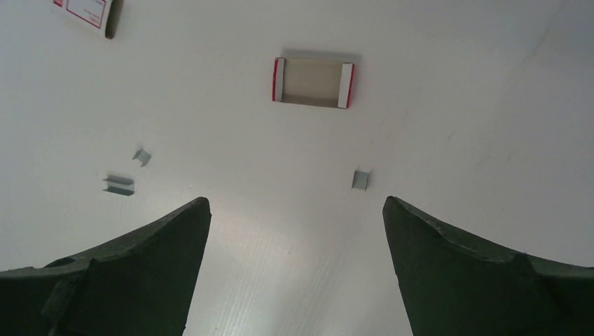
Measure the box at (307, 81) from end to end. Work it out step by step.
True span ≈ 6.9 cm
Opposite edges: (272, 79), (351, 85)
Span in the image = sqrt((351 - 272)^2 + (85 - 79)^2) = 79 px
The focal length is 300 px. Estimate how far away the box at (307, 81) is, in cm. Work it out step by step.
Depth = focal length * true span / span in the image = 300 * 6.9 / 79 = 26.2 cm
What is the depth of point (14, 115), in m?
0.350
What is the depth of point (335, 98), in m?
0.261
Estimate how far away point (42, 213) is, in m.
0.375
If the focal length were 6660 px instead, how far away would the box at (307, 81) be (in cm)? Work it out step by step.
Depth = focal length * true span / span in the image = 6660 * 6.9 / 79 = 581.7 cm
